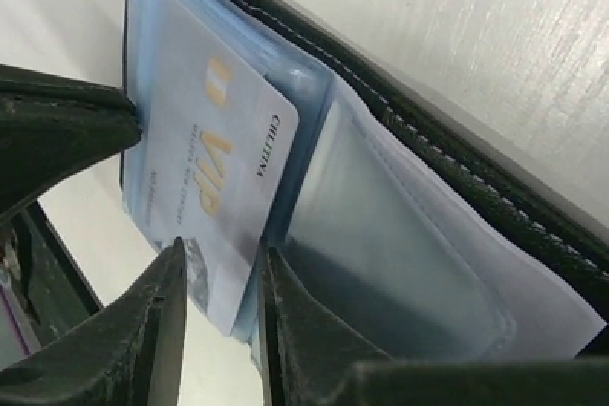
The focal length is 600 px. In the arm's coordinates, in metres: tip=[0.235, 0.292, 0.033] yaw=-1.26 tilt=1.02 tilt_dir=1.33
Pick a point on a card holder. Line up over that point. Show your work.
Card holder: at (491, 304)
Going straight down, the gripper lands at: (251, 249)
Error right in the image ~ 0.064 m
Error up in the image ~ 0.017 m (measured in the arm's xy plane; from this camera angle, the point appears below the landing spot)
Image right, in the arm's axes = (cos(yaw), sin(yaw)) = (cos(-1.26), sin(-1.26)) = (0.306, -0.952)
Image up, in the arm's axes = (-sin(yaw), cos(yaw)) = (0.952, 0.306)
Move = error right * image right + error up * image up = 0.064 * (0.306, -0.952) + 0.017 * (0.952, 0.306) = (0.036, -0.056) m
New position = tip + move = (0.235, 0.292) + (0.036, -0.056) = (0.271, 0.236) m
Distance to move = sqrt(0.036**2 + (-0.056)**2) = 0.067 m
Lined up before moving (within 0.02 m)? 0.067 >= 0.02, so no
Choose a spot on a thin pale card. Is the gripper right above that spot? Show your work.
Thin pale card: at (222, 127)
Going straight down, the gripper lands at: (251, 249)
Error right in the image ~ -0.010 m
Error up in the image ~ 0.030 m
Image right, in the arm's axes = (cos(yaw), sin(yaw)) = (cos(-1.26), sin(-1.26)) = (0.306, -0.952)
Image up, in the arm's axes = (-sin(yaw), cos(yaw)) = (0.952, 0.306)
Move = error right * image right + error up * image up = -0.010 * (0.306, -0.952) + 0.030 * (0.952, 0.306) = (0.025, 0.019) m
New position = tip + move = (0.235, 0.292) + (0.025, 0.019) = (0.260, 0.311) m
Distance to move = sqrt(0.025**2 + 0.019**2) = 0.031 m
Lined up (within 0.02 m)? 0.031 >= 0.02, so no
